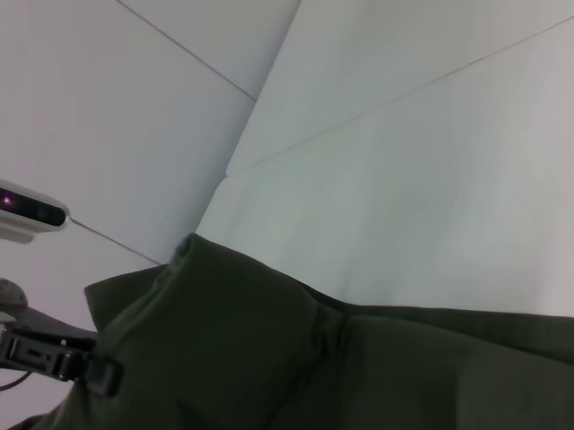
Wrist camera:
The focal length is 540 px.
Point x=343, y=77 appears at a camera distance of 81.0 cm.
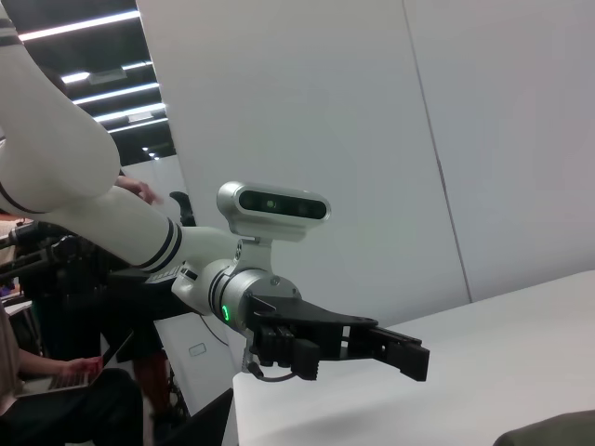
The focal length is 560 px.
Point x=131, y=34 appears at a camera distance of 347.5 cm.
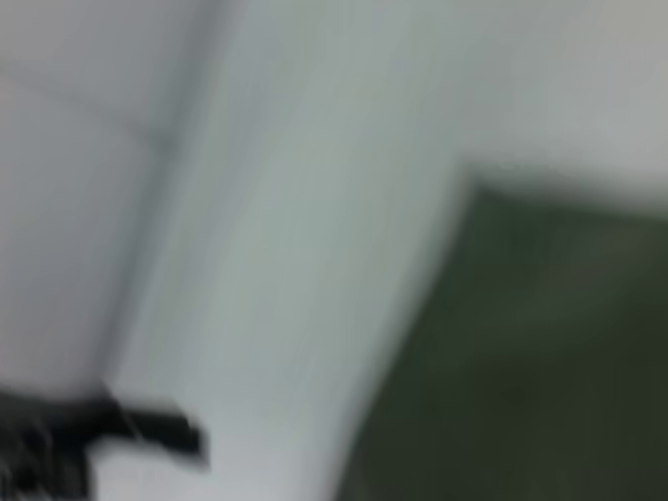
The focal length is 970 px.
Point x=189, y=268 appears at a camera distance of 76.2 cm.
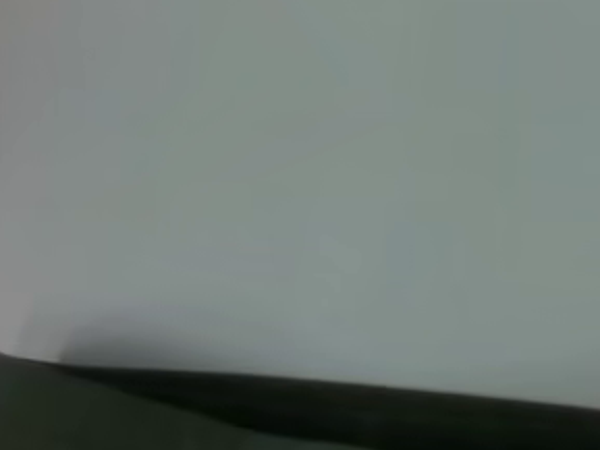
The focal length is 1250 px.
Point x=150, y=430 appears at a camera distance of 30.3 cm.
